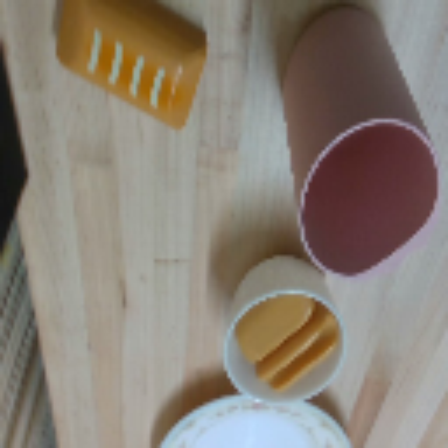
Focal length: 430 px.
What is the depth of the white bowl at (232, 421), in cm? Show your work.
True size ≈ 16.7 cm
Edges: (180, 421), (334, 421)
Size in the image = 334 − 180 = 154 px
Depth = focal length × true size / size in the image = 430 × 16.7 / 154 = 46.6 cm
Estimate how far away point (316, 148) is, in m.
0.23
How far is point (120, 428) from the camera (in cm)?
51.7
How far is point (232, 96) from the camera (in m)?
0.32
